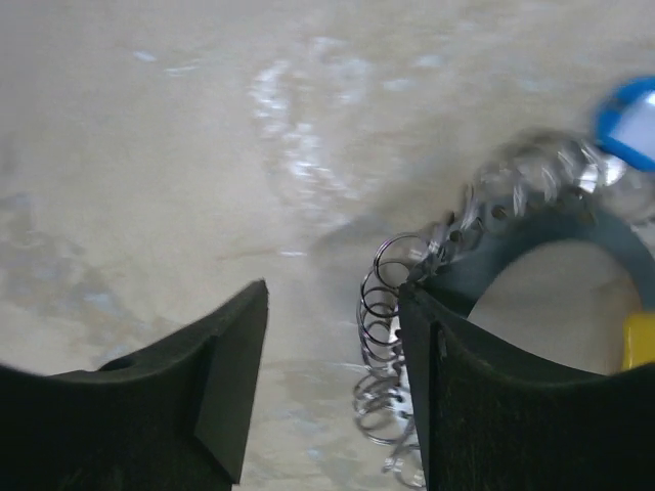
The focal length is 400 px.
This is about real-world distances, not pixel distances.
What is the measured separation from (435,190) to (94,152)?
0.150m

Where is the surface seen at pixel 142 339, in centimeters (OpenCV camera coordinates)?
(-10.4, 4.8, 21.7)

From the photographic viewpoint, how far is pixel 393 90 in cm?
12.2

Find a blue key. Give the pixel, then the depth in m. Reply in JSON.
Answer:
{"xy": [629, 122], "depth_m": 0.100}

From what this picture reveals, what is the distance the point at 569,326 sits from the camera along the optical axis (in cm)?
12.7

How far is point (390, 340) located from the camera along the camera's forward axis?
0.157 metres

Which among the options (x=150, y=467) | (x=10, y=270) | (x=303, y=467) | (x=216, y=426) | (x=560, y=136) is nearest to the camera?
(x=150, y=467)

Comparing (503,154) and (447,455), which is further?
(503,154)

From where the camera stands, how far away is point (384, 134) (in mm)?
129

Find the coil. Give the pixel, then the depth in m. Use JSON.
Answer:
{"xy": [388, 343], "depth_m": 0.158}

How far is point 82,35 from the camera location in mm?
157

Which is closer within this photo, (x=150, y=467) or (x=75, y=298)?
(x=150, y=467)

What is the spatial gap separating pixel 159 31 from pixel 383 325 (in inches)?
5.39

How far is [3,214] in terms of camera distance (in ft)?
0.727

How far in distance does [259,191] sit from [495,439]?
11.8 centimetres

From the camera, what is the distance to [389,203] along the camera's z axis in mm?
137

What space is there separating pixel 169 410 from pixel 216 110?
4.53 inches

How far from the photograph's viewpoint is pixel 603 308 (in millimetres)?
120

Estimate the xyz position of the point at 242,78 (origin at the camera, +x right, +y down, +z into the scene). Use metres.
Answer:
(-0.032, -0.060, 0.139)
